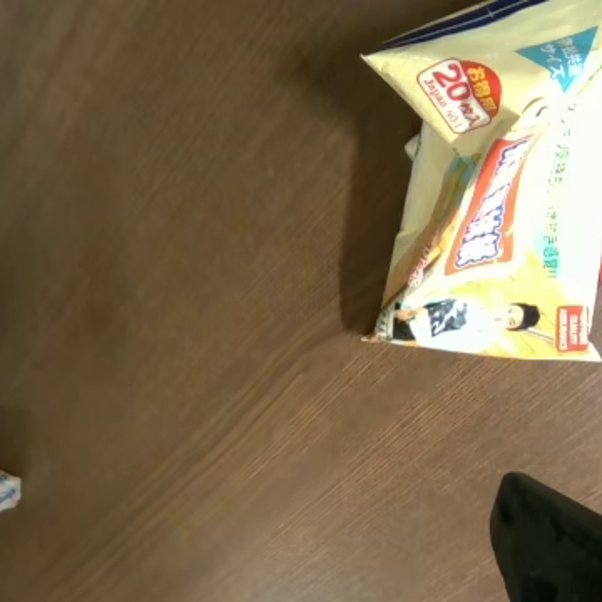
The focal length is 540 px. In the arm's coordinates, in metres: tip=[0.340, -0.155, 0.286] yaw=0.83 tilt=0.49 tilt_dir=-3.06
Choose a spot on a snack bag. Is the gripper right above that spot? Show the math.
Snack bag: at (509, 74)
Spot straight below the gripper: (383, 318)
Offset right in the picture: about 0.057 m
Offset up in the picture: about 0.121 m
Picture right, in the arm's axes = (cos(yaw), sin(yaw)) = (cos(0.83), sin(0.83)) = (0.675, 0.738)
Picture up, in the arm's axes = (-sin(yaw), cos(yaw)) = (-0.738, 0.675)
Move = offset right * picture right + offset up * picture up = 0.057 * (0.675, 0.738) + 0.121 * (-0.738, 0.675) = (-0.051, 0.124) m
New position = tip + move = (0.340, -0.155) + (-0.051, 0.124) = (0.289, -0.031) m
Length of the move = sqrt((-0.051)^2 + 0.124^2) = 0.134 m
Lined up (within 0.02 m)? 0.134 >= 0.02, so no
